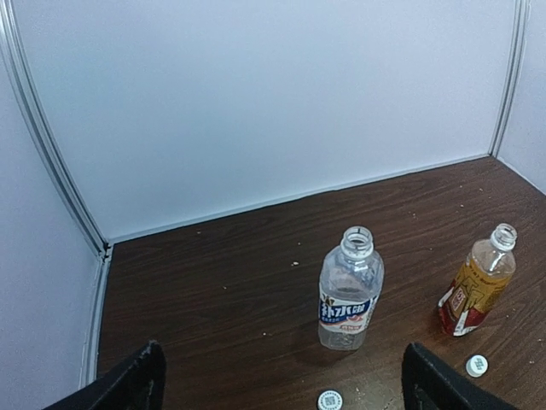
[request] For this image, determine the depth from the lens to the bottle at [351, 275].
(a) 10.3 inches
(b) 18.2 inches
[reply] (a)
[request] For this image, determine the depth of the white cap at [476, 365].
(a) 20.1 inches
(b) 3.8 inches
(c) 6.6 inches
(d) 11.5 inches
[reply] (d)
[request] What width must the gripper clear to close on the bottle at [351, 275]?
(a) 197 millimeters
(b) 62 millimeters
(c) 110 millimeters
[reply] (b)
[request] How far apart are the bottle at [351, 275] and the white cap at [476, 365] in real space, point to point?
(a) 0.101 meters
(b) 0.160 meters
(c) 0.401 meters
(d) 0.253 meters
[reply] (d)
